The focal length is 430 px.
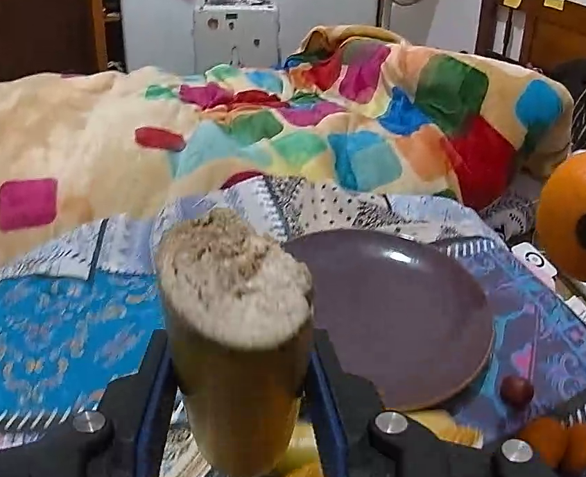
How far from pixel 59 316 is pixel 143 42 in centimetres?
185.7

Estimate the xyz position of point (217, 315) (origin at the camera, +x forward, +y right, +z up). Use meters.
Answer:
(0.087, -0.016, -0.016)

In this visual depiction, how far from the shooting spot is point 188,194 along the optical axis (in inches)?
19.85

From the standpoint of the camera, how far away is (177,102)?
2.672 feet

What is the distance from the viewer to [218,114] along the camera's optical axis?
2.697ft

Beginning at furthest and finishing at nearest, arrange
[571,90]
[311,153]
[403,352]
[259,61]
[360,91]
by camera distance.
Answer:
[259,61] → [571,90] → [360,91] → [311,153] → [403,352]

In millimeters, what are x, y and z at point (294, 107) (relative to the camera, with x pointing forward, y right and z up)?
(908, 7, 287)

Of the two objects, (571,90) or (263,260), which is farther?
(571,90)

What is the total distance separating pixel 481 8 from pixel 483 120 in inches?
46.27

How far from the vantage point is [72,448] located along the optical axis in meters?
0.064

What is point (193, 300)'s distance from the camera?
89 mm

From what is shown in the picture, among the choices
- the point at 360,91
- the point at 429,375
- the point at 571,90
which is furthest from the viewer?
the point at 571,90

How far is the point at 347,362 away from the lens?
0.926ft

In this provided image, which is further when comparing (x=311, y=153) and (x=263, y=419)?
(x=311, y=153)

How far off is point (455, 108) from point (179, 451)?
73.6cm

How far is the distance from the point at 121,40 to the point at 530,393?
2.093m

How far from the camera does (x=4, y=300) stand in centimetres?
35.9

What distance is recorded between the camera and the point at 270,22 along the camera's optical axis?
1.592 metres

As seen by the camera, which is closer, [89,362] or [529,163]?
[89,362]

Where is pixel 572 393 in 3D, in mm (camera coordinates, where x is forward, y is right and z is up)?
(260, 218, -116)

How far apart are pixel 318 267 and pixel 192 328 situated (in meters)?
0.280

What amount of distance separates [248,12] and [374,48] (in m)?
0.882

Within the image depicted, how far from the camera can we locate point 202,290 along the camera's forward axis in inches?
3.56
